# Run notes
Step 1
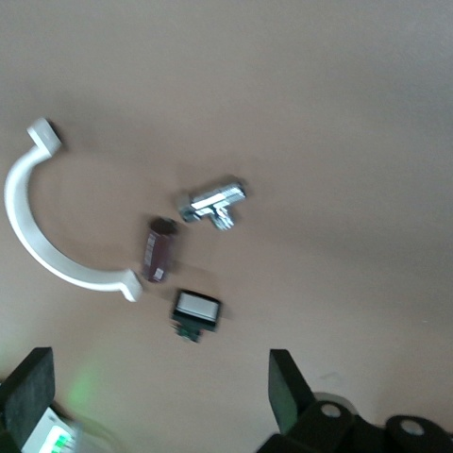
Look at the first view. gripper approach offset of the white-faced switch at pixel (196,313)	21.4 cm.
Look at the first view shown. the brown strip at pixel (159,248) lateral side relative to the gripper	Left.
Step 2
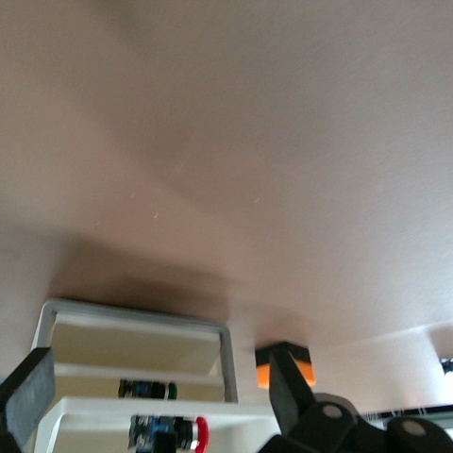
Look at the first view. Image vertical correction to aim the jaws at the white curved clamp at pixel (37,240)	Up.
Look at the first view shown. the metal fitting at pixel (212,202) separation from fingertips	18.0 cm.
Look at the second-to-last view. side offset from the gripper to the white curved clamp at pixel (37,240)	14.8 cm left.
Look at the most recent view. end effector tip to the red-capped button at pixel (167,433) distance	24.2 cm.
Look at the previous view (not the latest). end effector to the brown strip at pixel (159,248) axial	18.6 cm.
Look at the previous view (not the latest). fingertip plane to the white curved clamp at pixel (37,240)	23.2 cm.
